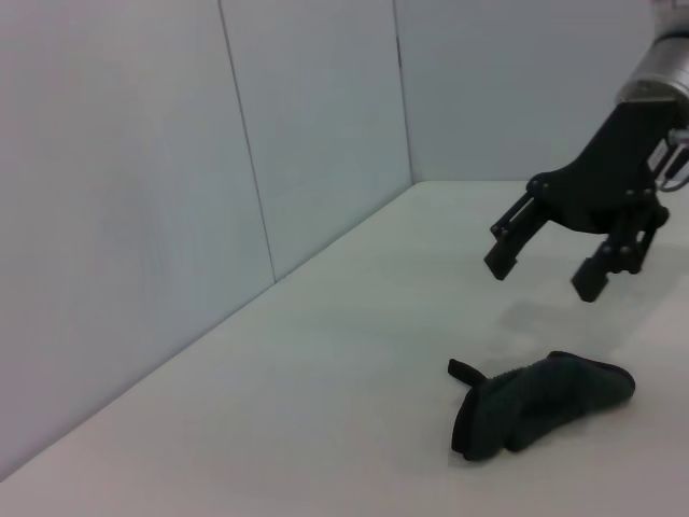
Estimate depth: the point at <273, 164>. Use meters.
0.729m
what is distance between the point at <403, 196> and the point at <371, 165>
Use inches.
3.8in
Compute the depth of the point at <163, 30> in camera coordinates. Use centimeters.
57.3cm
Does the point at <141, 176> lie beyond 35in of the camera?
no
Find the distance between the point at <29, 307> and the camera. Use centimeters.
49.7cm
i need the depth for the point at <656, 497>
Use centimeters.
38.6cm
